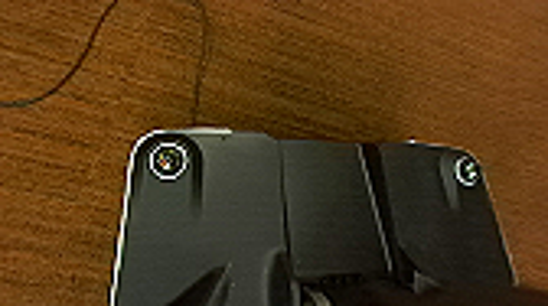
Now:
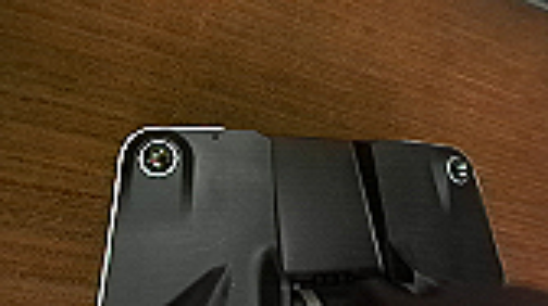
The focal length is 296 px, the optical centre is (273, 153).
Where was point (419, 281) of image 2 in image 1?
[428, 284]
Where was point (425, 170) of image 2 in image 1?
[434, 172]
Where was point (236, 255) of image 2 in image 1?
[245, 258]
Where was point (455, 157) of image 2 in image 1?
[463, 159]
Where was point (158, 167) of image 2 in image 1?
[167, 170]
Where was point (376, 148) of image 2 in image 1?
[383, 149]
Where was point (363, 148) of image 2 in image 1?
[370, 147]
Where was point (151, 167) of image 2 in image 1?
[161, 170]
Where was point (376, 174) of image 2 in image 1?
[384, 176]
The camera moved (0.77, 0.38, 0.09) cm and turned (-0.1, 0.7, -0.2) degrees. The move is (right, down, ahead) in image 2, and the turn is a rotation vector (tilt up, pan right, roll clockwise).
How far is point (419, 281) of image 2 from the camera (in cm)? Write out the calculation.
Match in image 1: (428, 284)
Lens distortion: small
Without the rotation = (428, 284) rotated by (0.1, -0.7, 0.2) degrees = (423, 283)
Parallax in x = 423 - 419 = 4 px, too small to triangulate
Depth ~ 44.7 cm
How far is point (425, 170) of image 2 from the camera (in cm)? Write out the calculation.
Match in image 1: (434, 172)
Lens distortion: small
Without the rotation = (434, 172) rotated by (0.1, -0.7, 0.2) degrees = (429, 172)
Parallax in x = 429 - 425 = 4 px, too small to triangulate
Depth ~ 55.4 cm
